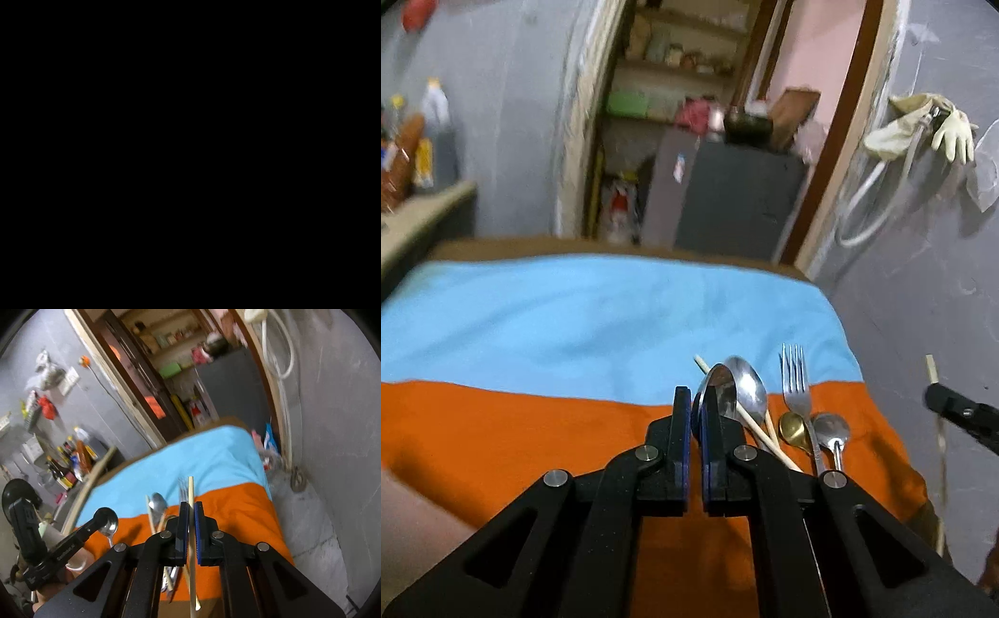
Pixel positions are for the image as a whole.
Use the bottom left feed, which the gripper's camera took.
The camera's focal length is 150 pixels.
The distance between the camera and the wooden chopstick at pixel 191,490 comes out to 13.3 centimeters.
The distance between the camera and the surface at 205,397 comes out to 110.7 centimeters.
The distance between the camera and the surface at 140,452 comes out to 81.8 centimeters.
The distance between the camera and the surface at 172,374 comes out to 149.2 centimeters.
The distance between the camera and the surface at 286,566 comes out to 4.7 centimeters.
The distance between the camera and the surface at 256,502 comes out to 18.2 centimeters.
